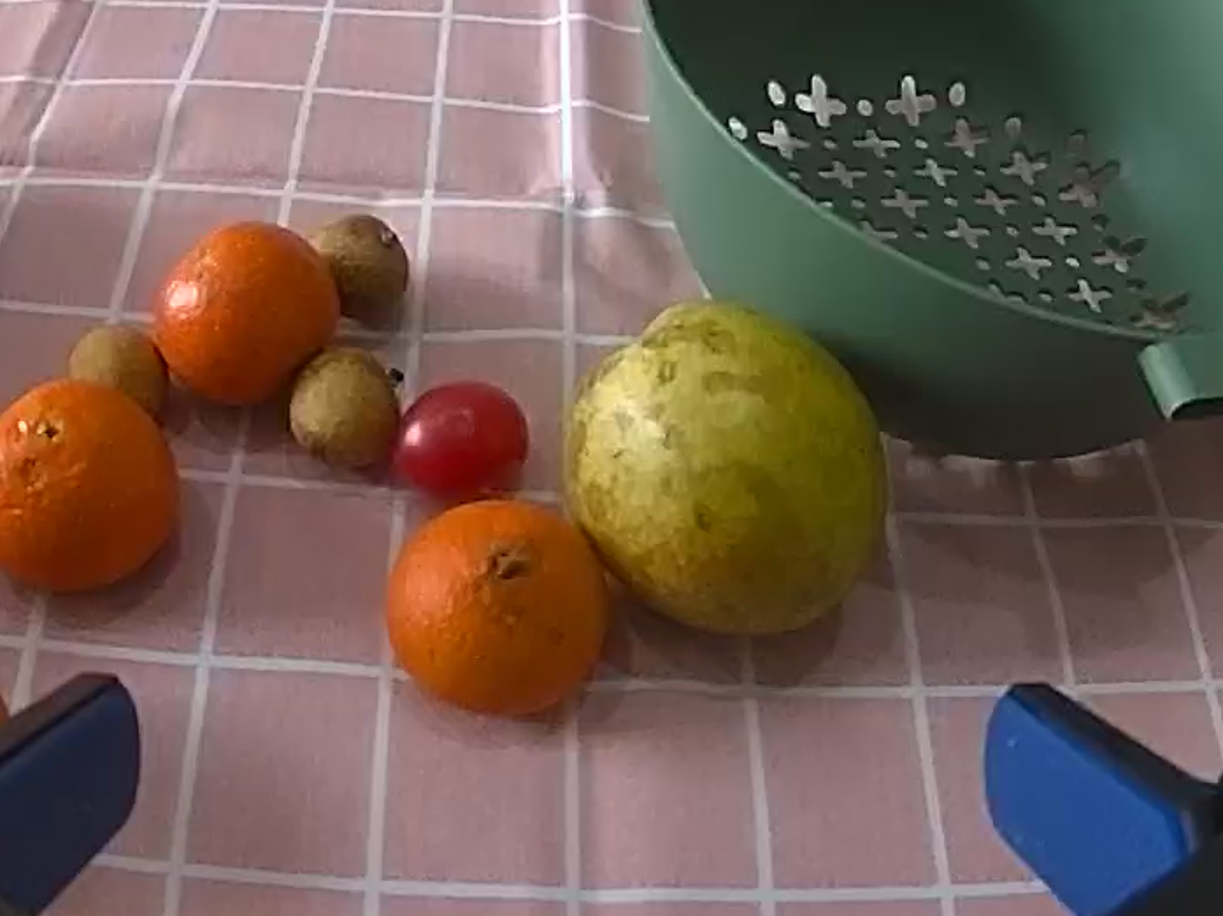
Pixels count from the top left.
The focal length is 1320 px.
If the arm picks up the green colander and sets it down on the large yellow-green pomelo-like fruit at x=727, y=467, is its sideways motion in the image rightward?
no

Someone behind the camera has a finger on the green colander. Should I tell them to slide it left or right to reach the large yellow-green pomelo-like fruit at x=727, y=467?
left

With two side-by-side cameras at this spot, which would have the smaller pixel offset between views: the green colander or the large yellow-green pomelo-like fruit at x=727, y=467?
the green colander

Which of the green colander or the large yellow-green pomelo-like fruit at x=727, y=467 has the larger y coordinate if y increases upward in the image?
the green colander

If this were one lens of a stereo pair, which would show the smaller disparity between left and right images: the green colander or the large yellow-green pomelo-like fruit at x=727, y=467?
the green colander

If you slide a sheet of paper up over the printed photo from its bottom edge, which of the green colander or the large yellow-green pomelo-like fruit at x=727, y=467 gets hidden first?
the large yellow-green pomelo-like fruit

